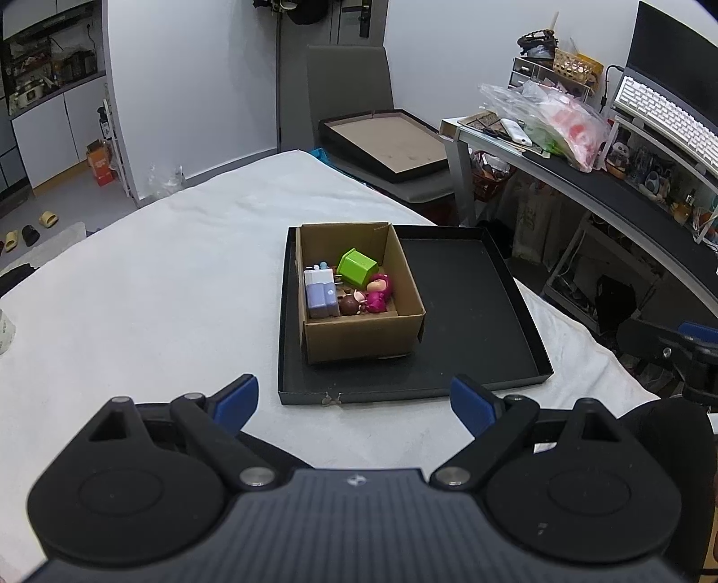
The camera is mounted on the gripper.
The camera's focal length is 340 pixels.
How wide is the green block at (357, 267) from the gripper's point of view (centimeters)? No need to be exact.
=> Roughly 5 centimeters.
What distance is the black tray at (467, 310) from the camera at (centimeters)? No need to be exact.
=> That's 52 centimeters.
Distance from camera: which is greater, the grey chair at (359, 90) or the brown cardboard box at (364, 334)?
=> The grey chair is deeper.
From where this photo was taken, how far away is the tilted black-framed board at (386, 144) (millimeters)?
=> I'd estimate 940 millimeters.
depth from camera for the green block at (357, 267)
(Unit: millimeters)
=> Its depth is about 492 millimeters.
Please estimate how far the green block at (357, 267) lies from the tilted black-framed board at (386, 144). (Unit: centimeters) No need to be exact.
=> Just about 63 centimeters.
